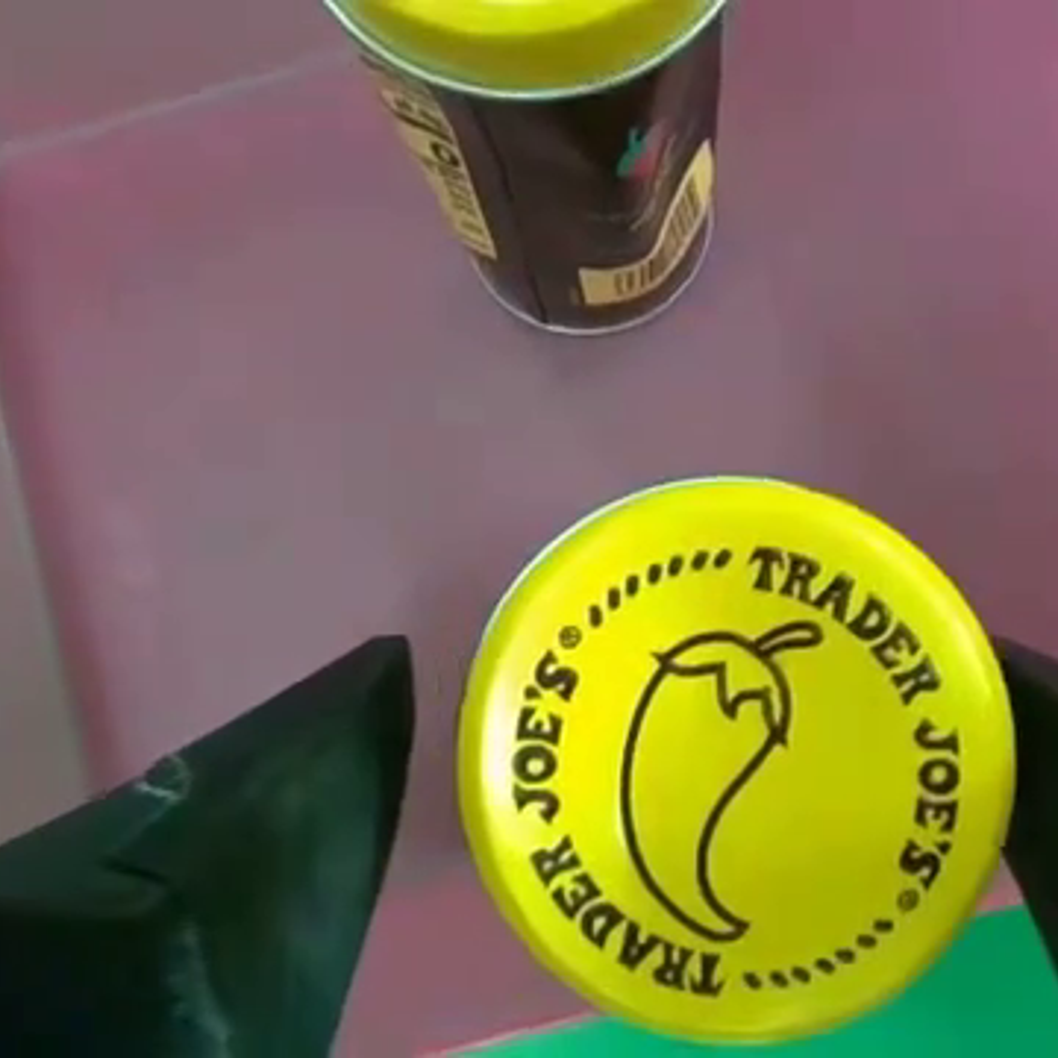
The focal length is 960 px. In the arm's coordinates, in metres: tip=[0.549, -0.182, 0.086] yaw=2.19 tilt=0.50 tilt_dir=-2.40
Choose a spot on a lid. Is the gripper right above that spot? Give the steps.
Lid: pixel (536, 733)
Going straight down, the gripper lands at: (710, 688)
Gap right in the picture ≈ -0.015 m
Gap up in the picture ≈ -0.003 m
Picture right, in the arm's axes = (cos(yaw), sin(yaw)) = (cos(2.19), sin(2.19)) = (-0.580, 0.814)
Picture up, in the arm's axes = (-sin(yaw), cos(yaw)) = (-0.814, -0.580)
Move = gap right * picture right + gap up * picture up = -0.015 * (-0.580, 0.814) + (-0.003) * (-0.814, -0.580) = (0.011, -0.010) m
Target = tip + move = (0.549, -0.182) + (0.011, -0.010) = (0.560, -0.192) m
Length of the move = sqrt(0.011^2 + (-0.010)^2) = 0.015 m
Lined up (within 0.02 m)? 0.015 < 0.02, so yes
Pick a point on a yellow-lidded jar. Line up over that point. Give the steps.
Yellow-lidded jar: pixel (733, 756)
Going straight down, the gripper lands at: (710, 688)
Gap right in the picture ≈ 0.002 m
Gap up in the picture ≈ -0.005 m
Picture right, in the arm's axes = (cos(yaw), sin(yaw)) = (cos(2.19), sin(2.19)) = (-0.580, 0.814)
Picture up, in the arm's axes = (-sin(yaw), cos(yaw)) = (-0.814, -0.580)
Move = gap right * picture right + gap up * picture up = 0.002 * (-0.580, 0.814) + (-0.005) * (-0.814, -0.580) = (0.003, 0.005) m
Target = tip + move = (0.549, -0.182) + (0.003, 0.005) = (0.552, -0.177) m
Length of the move = sqrt(0.003^2 + 0.005^2) = 0.006 m
Already lined up (within 0.02 m)? 0.006 < 0.02, so yes
